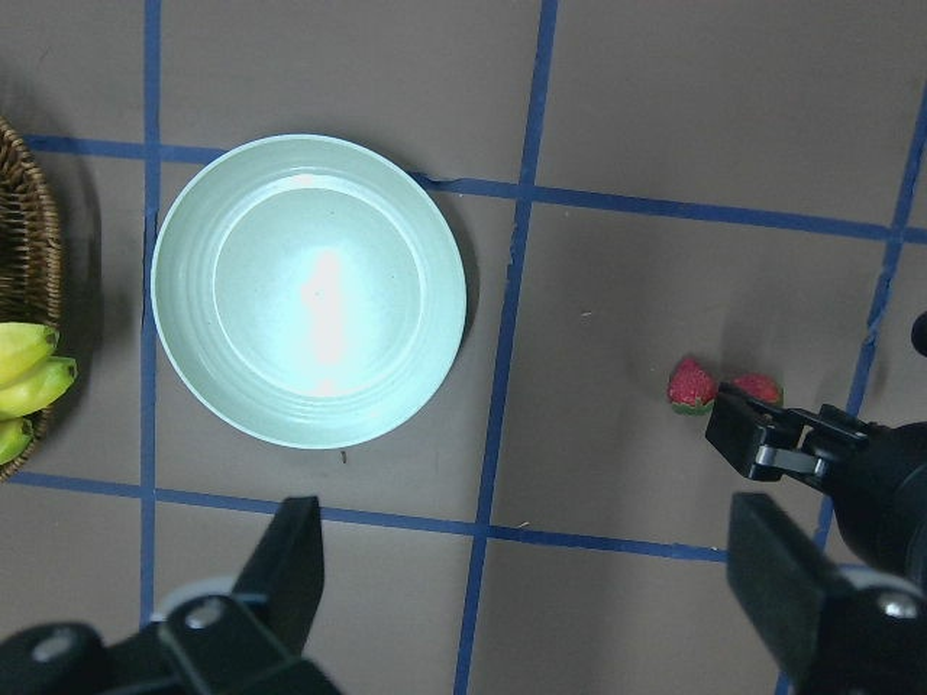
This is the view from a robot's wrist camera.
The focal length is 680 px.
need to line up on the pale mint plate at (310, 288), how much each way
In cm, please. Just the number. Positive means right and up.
-12.6, +1.6
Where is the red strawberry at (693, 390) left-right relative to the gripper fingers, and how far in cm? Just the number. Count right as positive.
+12.1
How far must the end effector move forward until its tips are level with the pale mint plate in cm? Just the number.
28.9
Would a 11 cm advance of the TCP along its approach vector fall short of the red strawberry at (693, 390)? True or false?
true
